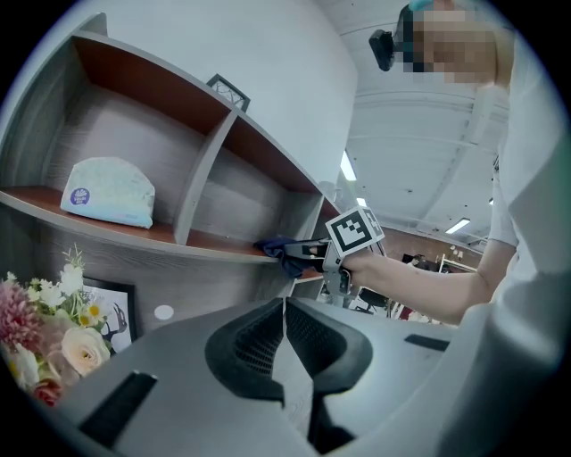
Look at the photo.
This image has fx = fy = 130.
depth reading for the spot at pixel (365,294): 212.3 cm
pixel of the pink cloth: No pink cloth visible
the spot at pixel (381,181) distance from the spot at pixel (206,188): 350.9 cm
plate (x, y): Not in this picture
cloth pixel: (278,251)
